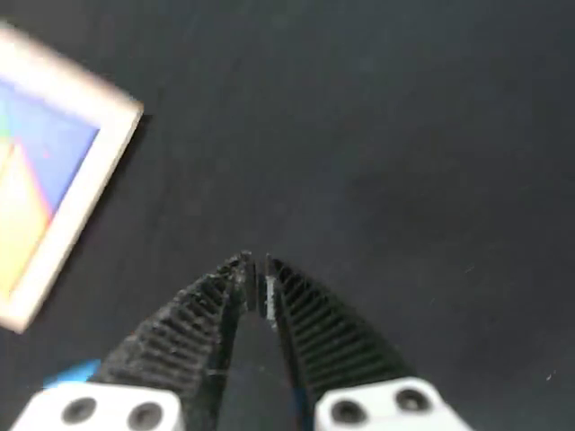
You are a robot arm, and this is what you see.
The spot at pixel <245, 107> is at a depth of 7.0 in.
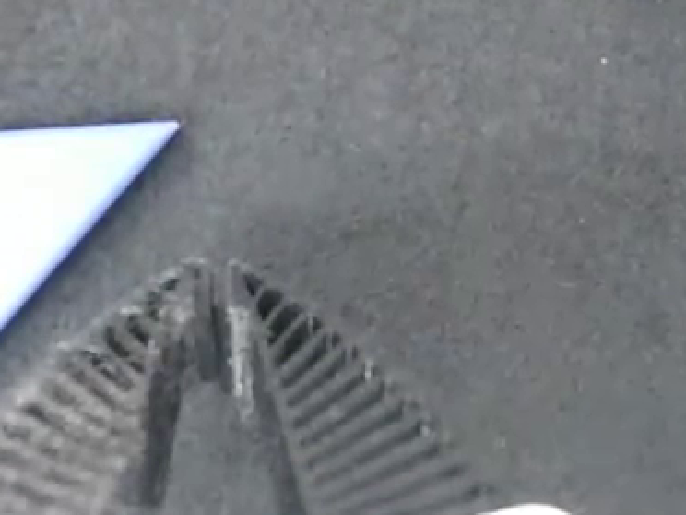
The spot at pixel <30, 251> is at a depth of 5.1 in.
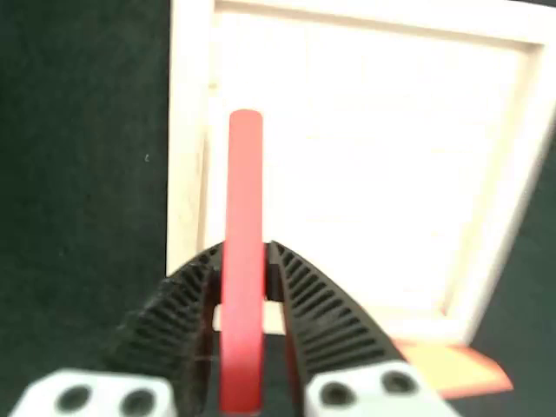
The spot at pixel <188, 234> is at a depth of 5.5 in.
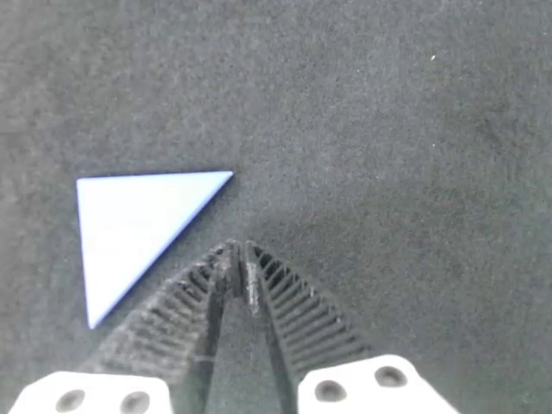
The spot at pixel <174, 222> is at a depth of 5.1 in.
